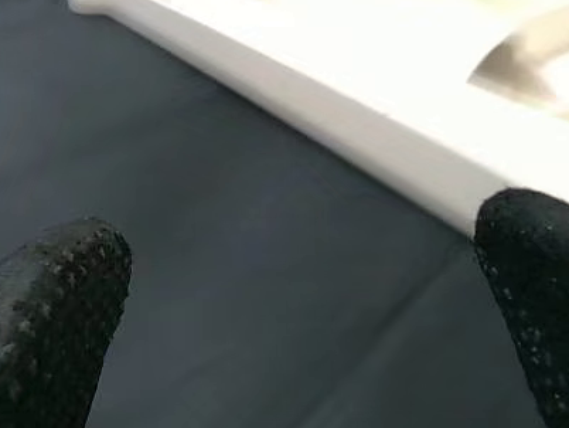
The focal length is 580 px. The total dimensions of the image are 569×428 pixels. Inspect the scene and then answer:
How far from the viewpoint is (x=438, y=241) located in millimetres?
236

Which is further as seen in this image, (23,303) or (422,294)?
(422,294)

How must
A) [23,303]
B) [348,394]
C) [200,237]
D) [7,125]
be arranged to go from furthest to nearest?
[7,125], [200,237], [348,394], [23,303]

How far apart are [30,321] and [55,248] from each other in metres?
0.016

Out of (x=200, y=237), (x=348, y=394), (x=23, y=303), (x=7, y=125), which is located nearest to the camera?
(x=23, y=303)

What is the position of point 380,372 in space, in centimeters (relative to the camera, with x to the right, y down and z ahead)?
(3.1, 5.1, 19.0)

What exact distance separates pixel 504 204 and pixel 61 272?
69 millimetres

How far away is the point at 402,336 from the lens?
201 millimetres

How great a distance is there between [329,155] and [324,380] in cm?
12.7

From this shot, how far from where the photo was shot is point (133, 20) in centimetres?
40.9

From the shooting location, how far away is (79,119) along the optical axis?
1.033 ft

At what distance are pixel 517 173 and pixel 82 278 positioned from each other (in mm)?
180

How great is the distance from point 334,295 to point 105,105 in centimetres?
19.0

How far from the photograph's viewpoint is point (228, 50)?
0.336 meters

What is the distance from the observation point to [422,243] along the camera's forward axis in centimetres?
23.6

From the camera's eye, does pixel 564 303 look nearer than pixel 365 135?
Yes

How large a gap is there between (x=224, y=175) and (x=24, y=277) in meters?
0.204

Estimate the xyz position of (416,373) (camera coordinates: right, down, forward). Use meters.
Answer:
(0.042, 0.051, 0.189)

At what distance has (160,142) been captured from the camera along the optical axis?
0.973ft

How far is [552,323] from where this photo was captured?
8.1cm

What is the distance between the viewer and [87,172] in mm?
277

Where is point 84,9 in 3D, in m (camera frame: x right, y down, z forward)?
(-0.158, -0.161, 0.437)

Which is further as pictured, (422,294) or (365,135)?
(365,135)
